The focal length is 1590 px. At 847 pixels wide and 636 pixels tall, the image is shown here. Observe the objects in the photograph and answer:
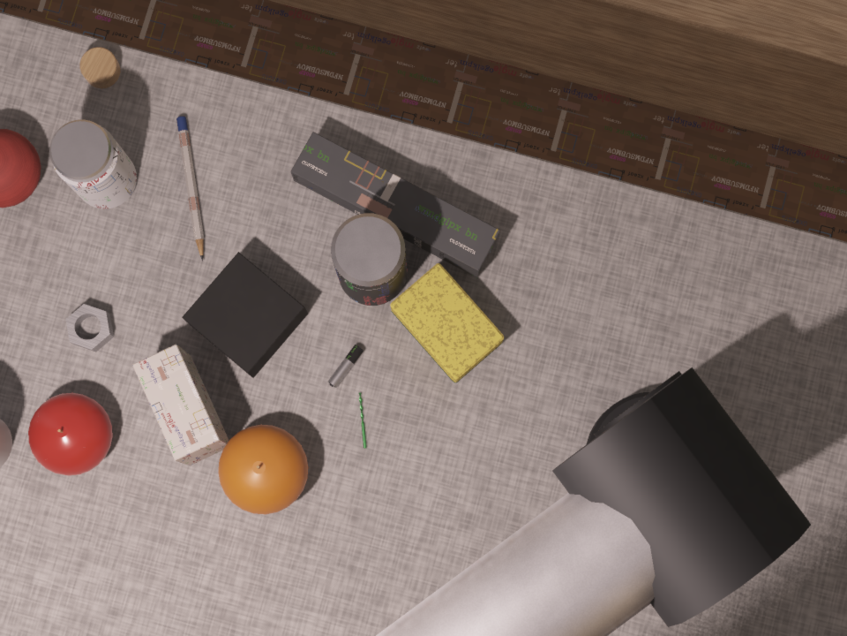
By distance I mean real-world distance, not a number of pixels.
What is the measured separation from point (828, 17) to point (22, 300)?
1.008 meters

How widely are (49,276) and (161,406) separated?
0.204 metres

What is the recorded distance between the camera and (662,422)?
79.1 centimetres

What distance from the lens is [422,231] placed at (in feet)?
4.884

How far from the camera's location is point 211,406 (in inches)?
58.23

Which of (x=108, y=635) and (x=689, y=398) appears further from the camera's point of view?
(x=108, y=635)

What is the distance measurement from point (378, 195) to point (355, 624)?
401mm

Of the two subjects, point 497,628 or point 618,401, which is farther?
point 618,401

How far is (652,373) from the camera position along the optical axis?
59.43 inches

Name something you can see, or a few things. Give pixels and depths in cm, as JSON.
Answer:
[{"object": "box", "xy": [245, 314], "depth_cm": 147.3}, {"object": "cylinder", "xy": [100, 67], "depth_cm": 153.2}]

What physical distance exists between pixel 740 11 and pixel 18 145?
36.66 inches

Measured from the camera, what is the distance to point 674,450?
2.587 ft

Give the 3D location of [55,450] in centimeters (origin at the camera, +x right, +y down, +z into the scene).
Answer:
(-33.2, 12.0, 143.4)

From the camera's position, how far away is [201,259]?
152.1 centimetres

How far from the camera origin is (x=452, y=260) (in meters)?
1.501

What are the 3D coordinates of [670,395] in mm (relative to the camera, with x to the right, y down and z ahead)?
(124, 39, 797)

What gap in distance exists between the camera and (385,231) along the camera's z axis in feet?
4.612
